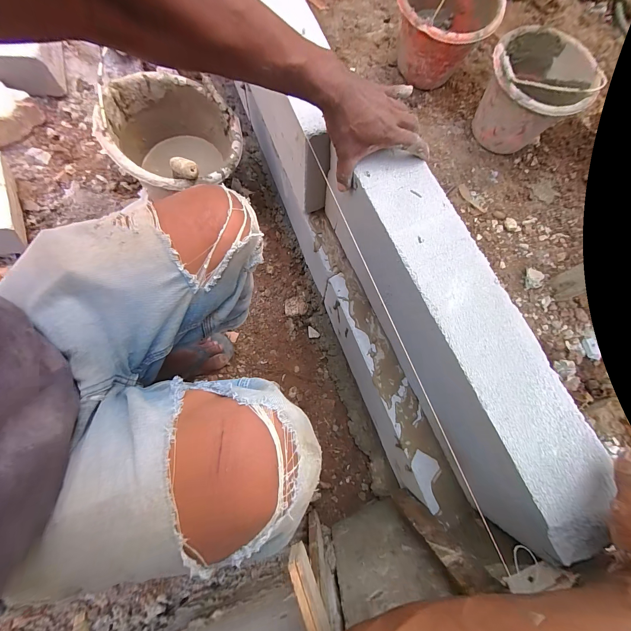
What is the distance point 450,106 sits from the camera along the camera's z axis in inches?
38.77

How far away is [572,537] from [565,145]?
1.22m

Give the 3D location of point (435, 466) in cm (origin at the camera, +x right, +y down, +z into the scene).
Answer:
(21.0, 26.4, 49.1)

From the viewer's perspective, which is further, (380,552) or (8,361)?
(380,552)

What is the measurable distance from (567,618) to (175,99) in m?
1.02

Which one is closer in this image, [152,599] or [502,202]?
[152,599]

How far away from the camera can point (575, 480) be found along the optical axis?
300mm

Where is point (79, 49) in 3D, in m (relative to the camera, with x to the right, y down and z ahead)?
(-0.685, -0.773, 0.817)

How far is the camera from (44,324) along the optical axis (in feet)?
0.95

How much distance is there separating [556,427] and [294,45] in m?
0.49

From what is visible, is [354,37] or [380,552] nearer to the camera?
[380,552]

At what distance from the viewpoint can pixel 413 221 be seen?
37.4 centimetres

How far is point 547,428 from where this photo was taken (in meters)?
0.31

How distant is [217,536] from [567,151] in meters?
1.42

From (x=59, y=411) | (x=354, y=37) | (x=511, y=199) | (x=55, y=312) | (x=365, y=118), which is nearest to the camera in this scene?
(x=59, y=411)

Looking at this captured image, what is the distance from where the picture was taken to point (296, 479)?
216 mm

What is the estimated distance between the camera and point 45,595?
0.25 metres

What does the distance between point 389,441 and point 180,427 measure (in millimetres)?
519

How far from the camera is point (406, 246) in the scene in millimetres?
363

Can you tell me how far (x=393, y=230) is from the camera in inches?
14.49

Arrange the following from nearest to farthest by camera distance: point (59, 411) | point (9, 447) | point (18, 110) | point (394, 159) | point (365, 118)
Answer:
point (9, 447)
point (59, 411)
point (365, 118)
point (394, 159)
point (18, 110)

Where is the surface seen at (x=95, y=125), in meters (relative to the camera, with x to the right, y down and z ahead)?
(-0.436, -0.376, 0.559)

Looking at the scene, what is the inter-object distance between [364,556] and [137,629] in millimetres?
413
